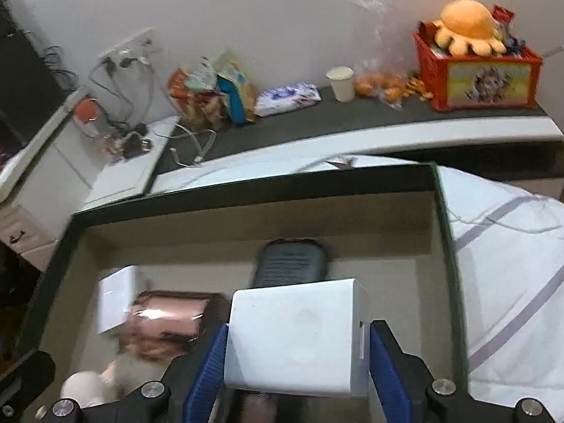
Operator: In the real world, how wide is the small white block at (299, 338) (centimetres)? No need to be exact.
Robot: 5
Operator: How far does the small white block at (299, 338) lie from the point of view of this shot (centimetres)? No need to be exact.
Robot: 10
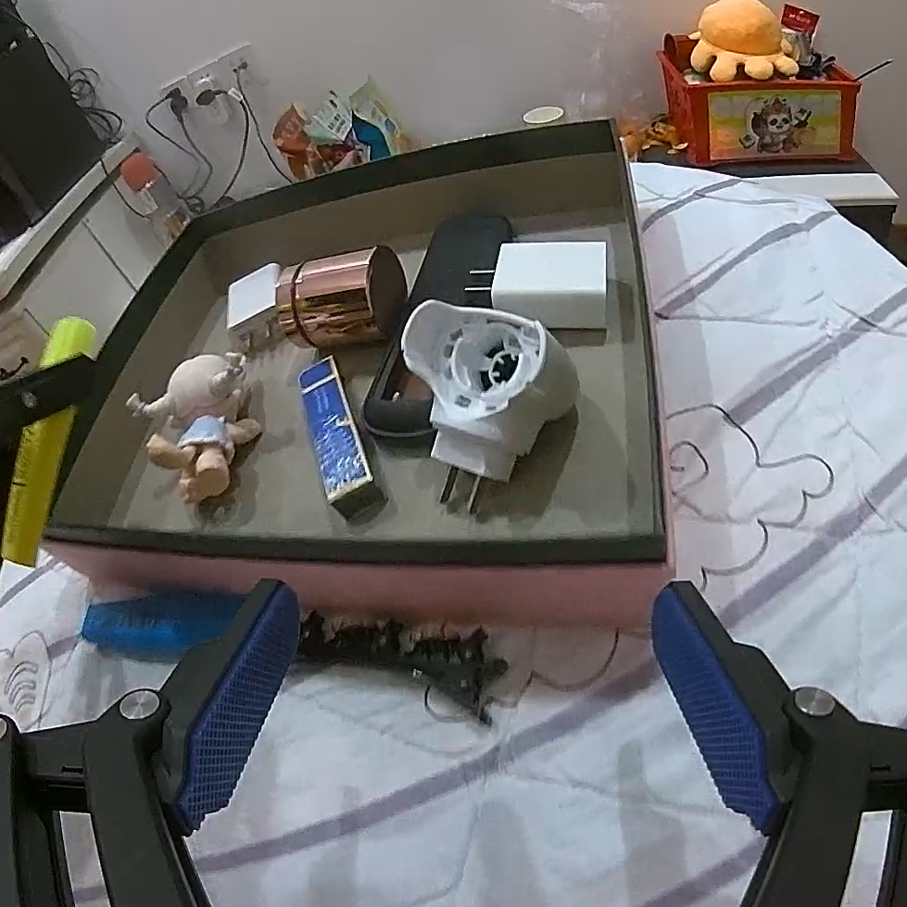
Operator: How far does the copper-coloured jar at (341, 298) lie from the point of view of this shot (centimetres)? No need to be exact.
Robot: 25
